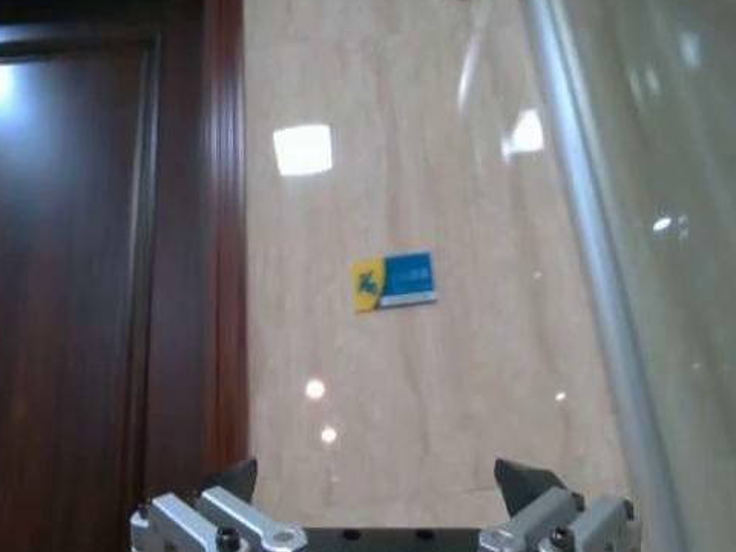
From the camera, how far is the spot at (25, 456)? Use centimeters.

74.6

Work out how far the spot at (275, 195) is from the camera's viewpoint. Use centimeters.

81.1

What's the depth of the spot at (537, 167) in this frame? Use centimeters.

82.3

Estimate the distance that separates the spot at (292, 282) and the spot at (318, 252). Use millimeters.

55

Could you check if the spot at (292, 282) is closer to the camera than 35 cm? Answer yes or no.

no

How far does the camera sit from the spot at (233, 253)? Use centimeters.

74.2

